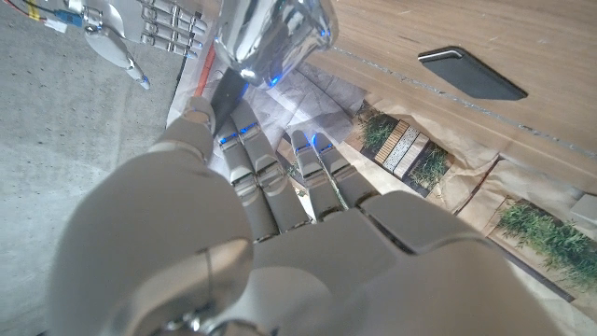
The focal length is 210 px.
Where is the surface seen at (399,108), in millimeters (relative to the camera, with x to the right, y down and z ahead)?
(287, -160, 567)

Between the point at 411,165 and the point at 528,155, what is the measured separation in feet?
0.688

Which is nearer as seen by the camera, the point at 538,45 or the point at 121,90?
the point at 538,45

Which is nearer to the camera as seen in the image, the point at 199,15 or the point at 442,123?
the point at 442,123

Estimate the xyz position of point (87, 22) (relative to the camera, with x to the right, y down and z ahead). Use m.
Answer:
(-0.311, -0.208, 0.315)

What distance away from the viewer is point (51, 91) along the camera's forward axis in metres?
0.657

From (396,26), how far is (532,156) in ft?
1.321

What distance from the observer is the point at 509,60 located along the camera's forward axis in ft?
0.557

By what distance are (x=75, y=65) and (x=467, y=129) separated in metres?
1.113

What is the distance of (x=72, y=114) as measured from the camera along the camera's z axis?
721 millimetres

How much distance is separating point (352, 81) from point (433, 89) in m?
0.292

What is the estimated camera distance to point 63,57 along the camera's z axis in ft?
2.101

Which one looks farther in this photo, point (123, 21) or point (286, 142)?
point (286, 142)

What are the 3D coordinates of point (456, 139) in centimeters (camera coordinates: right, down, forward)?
(40.7, -7.7, 52.3)

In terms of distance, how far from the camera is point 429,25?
0.179 metres

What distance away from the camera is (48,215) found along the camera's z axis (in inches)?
32.11

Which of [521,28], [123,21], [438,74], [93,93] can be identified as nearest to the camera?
[521,28]

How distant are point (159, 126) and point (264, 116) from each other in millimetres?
571

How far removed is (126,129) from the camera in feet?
2.875

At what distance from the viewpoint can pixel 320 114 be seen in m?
0.692

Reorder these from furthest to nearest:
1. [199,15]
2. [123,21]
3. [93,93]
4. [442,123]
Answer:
[199,15] → [93,93] → [442,123] → [123,21]

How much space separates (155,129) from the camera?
974 mm

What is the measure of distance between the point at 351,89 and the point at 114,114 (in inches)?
35.21
